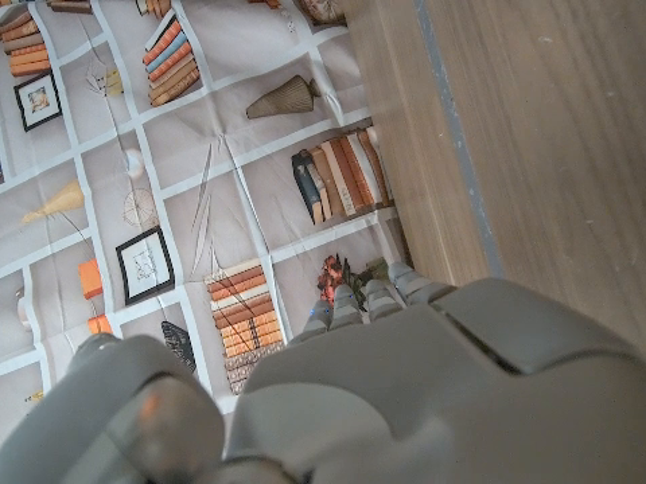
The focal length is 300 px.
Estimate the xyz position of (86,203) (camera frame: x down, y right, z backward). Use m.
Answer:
(-0.067, -0.451, -0.535)

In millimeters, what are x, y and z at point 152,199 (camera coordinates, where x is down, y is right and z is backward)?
(-71, -312, -523)

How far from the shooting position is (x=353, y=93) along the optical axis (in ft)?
1.739

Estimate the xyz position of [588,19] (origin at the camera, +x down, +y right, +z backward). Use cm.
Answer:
(-8.3, 10.7, -13.4)

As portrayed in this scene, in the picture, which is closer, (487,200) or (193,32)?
(487,200)

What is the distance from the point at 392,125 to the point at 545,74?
26.8cm

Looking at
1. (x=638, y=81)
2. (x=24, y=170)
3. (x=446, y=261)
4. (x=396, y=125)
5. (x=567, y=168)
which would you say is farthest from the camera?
(x=24, y=170)

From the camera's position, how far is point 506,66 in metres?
0.184

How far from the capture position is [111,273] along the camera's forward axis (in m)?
0.510

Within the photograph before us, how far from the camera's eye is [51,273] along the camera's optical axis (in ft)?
1.708

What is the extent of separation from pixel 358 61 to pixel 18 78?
2.344 ft

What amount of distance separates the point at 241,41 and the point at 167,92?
16.6 centimetres

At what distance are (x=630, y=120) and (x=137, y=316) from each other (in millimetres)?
596

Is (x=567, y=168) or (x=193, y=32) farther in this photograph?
(x=193, y=32)

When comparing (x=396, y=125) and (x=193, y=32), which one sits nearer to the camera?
(x=396, y=125)

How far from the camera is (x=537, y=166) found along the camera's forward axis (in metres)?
0.180

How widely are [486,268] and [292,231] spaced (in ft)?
0.980

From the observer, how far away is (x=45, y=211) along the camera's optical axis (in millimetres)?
542

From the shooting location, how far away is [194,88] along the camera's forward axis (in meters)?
0.551

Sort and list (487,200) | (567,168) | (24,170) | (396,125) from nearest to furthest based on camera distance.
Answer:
(567,168) → (487,200) → (396,125) → (24,170)

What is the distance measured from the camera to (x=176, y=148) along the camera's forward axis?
1.751 ft

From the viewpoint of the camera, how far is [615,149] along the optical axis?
0.448 feet

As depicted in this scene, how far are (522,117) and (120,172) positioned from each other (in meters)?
0.612
